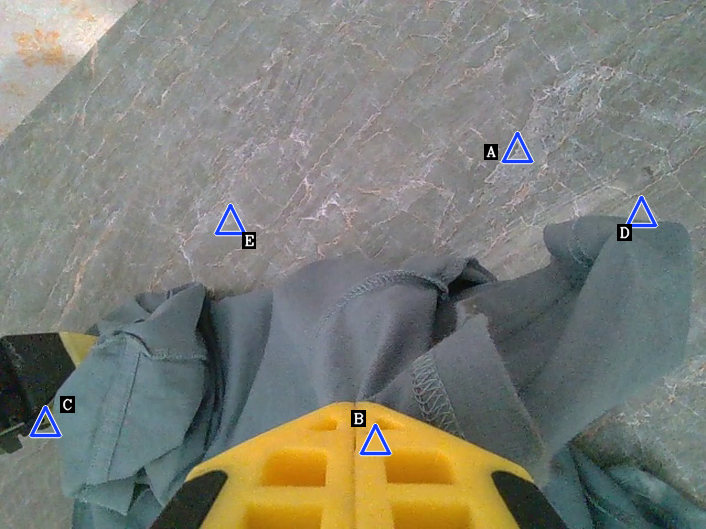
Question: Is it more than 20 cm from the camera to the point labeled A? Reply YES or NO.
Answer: YES

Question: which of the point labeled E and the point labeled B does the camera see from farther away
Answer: the point labeled E

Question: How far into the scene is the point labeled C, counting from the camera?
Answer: 31.4 cm

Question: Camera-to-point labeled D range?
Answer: 23.5 cm

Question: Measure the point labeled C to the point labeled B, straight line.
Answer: 34.6 cm

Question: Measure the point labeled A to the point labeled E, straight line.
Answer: 23.6 cm

